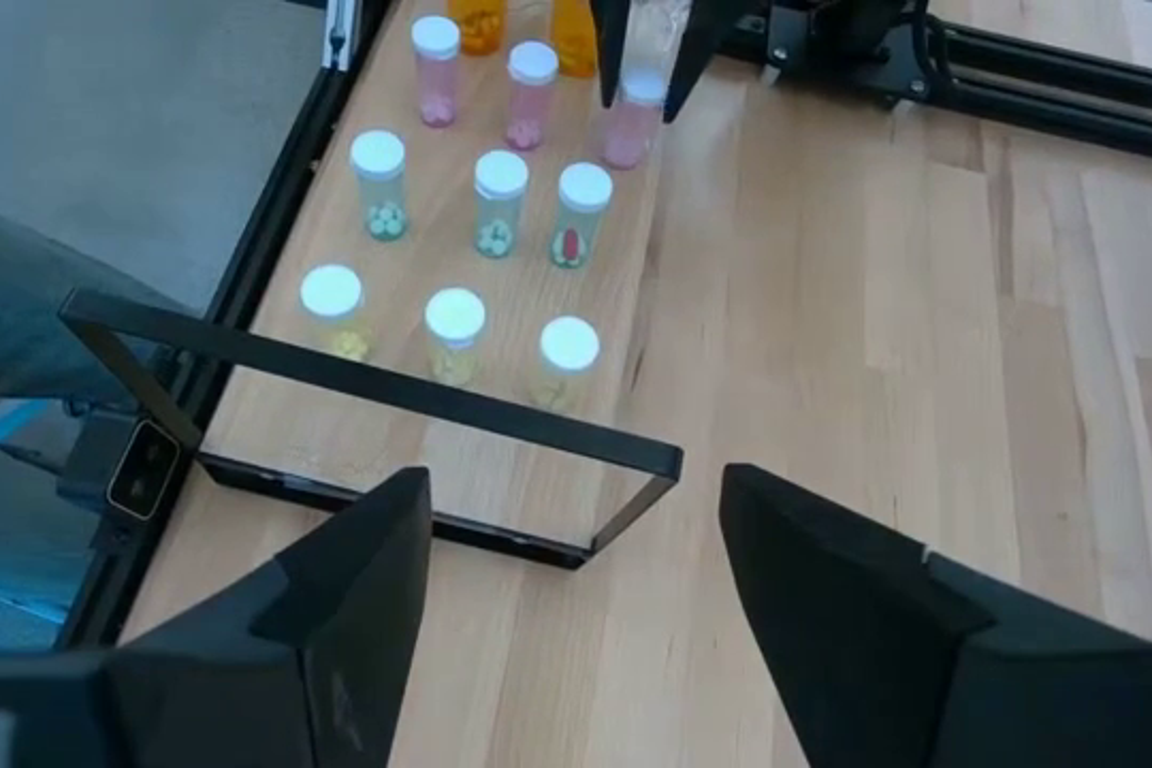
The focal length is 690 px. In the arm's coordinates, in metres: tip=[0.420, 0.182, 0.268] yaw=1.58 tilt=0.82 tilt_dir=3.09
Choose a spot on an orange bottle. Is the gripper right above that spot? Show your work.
Orange bottle: at (579, 35)
Where the gripper would land: (512, 654)
Offset right in the image ≈ 0.035 m
Offset up in the image ≈ 0.357 m
Image right, in the arm's axes = (cos(yaw), sin(yaw)) = (cos(1.58), sin(1.58)) = (-0.009, 1.000)
Image up, in the arm's axes = (-sin(yaw), cos(yaw)) = (-1.000, -0.009)
Move = offset right · image right + offset up · image up = 0.035 · (-0.009, 1.000) + 0.357 · (-1.000, -0.009) = (-0.357, 0.032) m
Target = tip + move = (0.420, 0.182) + (-0.357, 0.032) = (0.063, 0.214) m
Length of the move = √((-0.357)² + 0.032²) = 0.358 m
Lined up (within 0.02 m)? 0.358 ≥ 0.02, so no
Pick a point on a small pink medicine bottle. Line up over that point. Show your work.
Small pink medicine bottle: at (532, 67)
Where the gripper would land: (512, 654)
Offset right in the image ≈ 0.004 m
Offset up in the image ≈ 0.289 m
Image right, in the arm's axes = (cos(yaw), sin(yaw)) = (cos(1.58), sin(1.58)) = (-0.009, 1.000)
Image up, in the arm's axes = (-sin(yaw), cos(yaw)) = (-1.000, -0.009)
Move = offset right · image right + offset up · image up = 0.004 · (-0.009, 1.000) + 0.289 · (-1.000, -0.009) = (-0.289, 0.001) m
Target = tip + move = (0.420, 0.182) + (-0.289, 0.001) = (0.131, 0.183) m
Length of the move = √((-0.289)² + 0.001²) = 0.289 m
Lined up to begin with (within 0.02 m)? 0.289 ≥ 0.02, so no
